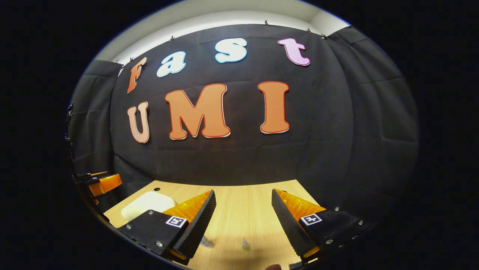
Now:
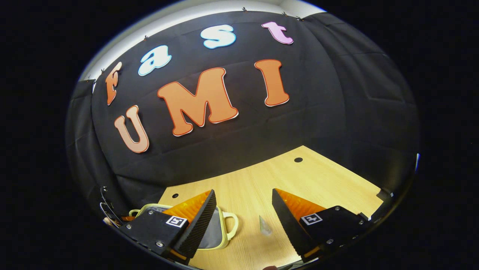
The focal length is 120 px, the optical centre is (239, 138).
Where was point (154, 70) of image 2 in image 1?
[169, 74]
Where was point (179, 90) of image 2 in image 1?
[182, 99]
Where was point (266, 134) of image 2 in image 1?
[254, 159]
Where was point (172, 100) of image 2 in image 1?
[175, 106]
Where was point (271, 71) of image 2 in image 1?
[274, 95]
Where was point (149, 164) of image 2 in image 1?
[144, 154]
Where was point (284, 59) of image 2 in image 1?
[294, 83]
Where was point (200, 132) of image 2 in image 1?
[192, 141]
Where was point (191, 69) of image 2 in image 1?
[198, 80]
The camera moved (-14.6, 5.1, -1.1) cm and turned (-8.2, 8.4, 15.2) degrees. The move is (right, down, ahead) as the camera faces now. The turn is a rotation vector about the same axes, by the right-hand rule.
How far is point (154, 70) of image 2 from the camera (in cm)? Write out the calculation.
Match in image 1: (169, 74)
Lens distortion: too large to triangulate
Estimated depth: about 41.9 cm
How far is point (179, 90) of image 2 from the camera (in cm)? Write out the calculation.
Match in image 1: (182, 99)
Lens distortion: too large to triangulate
Estimated depth: about 49.3 cm
